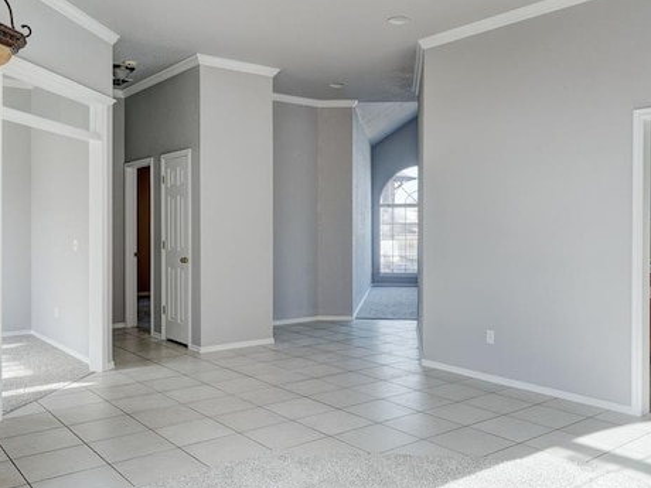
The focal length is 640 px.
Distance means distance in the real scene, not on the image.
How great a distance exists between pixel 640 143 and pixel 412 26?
2048 mm

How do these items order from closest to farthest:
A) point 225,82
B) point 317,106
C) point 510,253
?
point 510,253
point 225,82
point 317,106

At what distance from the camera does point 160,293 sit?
23.7 ft

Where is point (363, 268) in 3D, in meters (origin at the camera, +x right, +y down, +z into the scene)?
(0.65, 0.41, 11.03)

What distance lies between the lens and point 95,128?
539 cm

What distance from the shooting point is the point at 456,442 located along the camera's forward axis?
3.69 m

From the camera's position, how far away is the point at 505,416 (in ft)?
13.7

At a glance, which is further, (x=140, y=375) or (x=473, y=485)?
(x=140, y=375)

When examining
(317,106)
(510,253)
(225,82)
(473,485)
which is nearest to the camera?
(473,485)

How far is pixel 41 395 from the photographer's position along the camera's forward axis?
478 centimetres

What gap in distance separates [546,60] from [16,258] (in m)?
5.92

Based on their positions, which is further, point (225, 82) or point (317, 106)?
point (317, 106)

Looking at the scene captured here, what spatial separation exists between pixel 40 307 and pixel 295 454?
15.3ft

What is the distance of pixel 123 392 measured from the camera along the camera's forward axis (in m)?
4.87

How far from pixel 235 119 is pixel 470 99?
8.09 ft

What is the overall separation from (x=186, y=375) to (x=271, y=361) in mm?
866

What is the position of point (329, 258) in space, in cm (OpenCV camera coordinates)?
(5, 19, 858)

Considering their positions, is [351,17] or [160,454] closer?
[160,454]

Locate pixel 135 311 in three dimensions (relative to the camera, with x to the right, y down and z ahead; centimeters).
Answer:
(-240, 85, 809)

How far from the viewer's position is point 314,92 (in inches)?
315

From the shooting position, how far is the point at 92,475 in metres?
3.25

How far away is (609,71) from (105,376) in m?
4.54

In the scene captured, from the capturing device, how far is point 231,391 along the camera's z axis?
4885 millimetres
